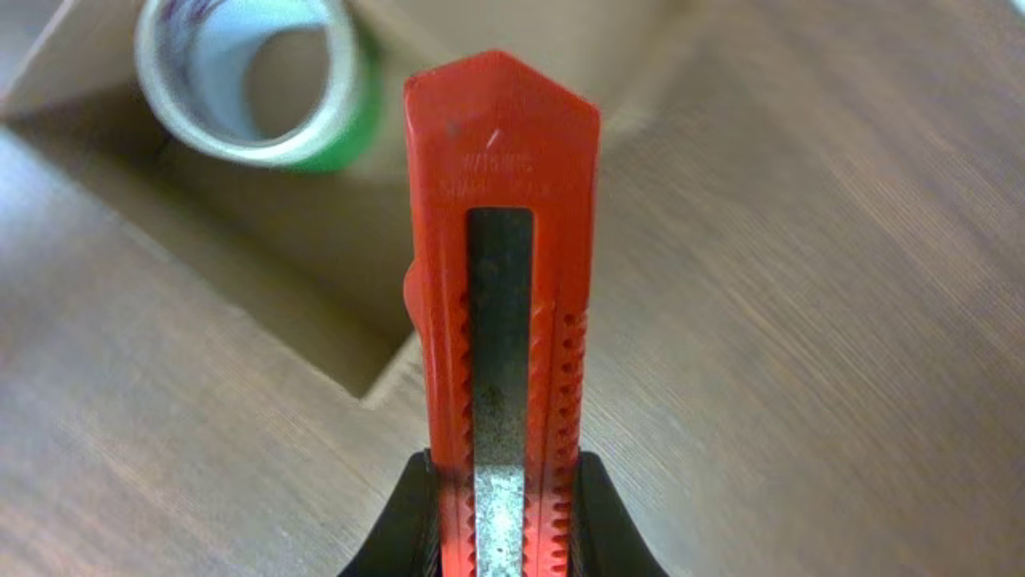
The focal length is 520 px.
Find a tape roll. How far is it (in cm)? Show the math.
Location: (200, 37)
Edges: (141, 85), (378, 85)
Span in pixels = 378 - 141 = 237 px
Real span ≈ 11.9 cm
Depth = focal length × real span / span in pixels = 520 × 11.9 / 237 = 26.1 cm
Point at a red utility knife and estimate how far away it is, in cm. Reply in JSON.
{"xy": [500, 129], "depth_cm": 6.3}
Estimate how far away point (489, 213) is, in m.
0.07
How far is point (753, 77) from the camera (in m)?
0.31
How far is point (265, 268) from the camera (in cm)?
29.3
